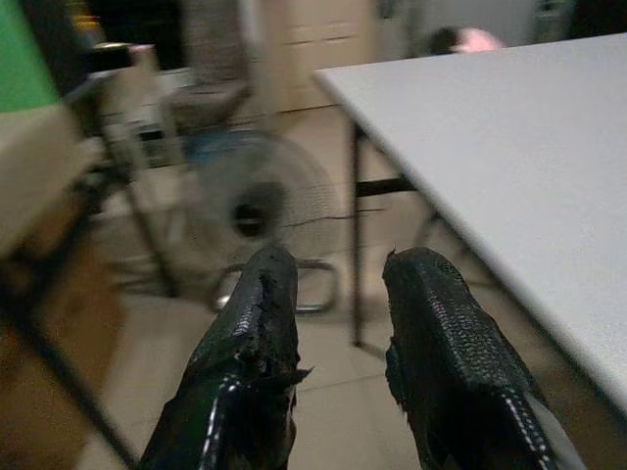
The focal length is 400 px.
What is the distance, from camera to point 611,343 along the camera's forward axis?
233mm

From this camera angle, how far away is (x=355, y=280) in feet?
2.712

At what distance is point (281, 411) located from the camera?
6.6cm

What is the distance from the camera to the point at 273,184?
1.009 m

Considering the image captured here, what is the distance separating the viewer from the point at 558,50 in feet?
2.782

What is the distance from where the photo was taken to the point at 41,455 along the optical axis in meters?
0.774

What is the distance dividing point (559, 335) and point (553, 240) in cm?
9.7

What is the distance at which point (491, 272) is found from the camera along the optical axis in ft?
1.028

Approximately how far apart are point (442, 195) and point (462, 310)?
349 millimetres

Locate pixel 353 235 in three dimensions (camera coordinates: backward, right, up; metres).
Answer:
(-0.799, 0.080, -0.009)

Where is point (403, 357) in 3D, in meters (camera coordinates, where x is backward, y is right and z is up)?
(-0.077, 0.017, -0.025)

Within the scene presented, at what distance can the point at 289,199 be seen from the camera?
101.0 centimetres

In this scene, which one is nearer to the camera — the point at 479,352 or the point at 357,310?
the point at 479,352

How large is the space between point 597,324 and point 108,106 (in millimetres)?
1014

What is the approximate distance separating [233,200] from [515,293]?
83.3 centimetres

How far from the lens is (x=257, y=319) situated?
0.069 meters

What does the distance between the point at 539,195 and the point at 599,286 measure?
125 millimetres

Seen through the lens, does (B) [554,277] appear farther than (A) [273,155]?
No

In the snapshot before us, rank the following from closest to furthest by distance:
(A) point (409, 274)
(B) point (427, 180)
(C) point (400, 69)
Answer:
(A) point (409, 274) → (B) point (427, 180) → (C) point (400, 69)

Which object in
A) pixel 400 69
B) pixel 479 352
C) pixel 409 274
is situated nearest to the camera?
pixel 479 352

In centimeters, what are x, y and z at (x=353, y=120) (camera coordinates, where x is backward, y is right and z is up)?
(-67.1, 6.7, 18.6)

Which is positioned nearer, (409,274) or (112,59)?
(409,274)

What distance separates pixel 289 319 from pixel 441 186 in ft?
1.204
